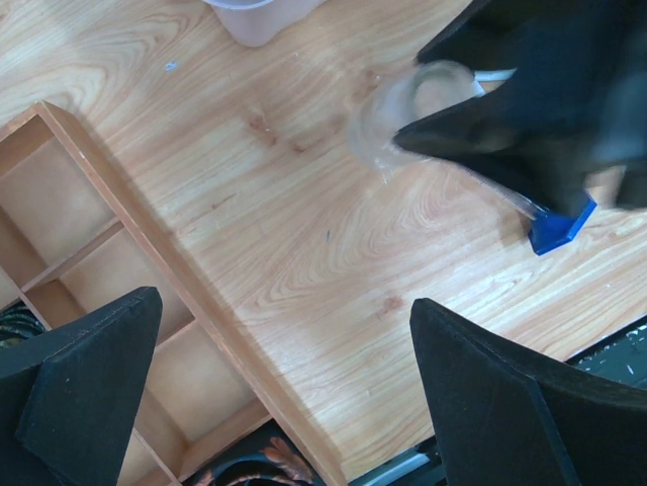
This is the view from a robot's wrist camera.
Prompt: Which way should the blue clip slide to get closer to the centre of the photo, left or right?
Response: left

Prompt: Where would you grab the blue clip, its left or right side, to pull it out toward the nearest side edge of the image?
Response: right

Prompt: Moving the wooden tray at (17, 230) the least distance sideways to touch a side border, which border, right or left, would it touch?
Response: left

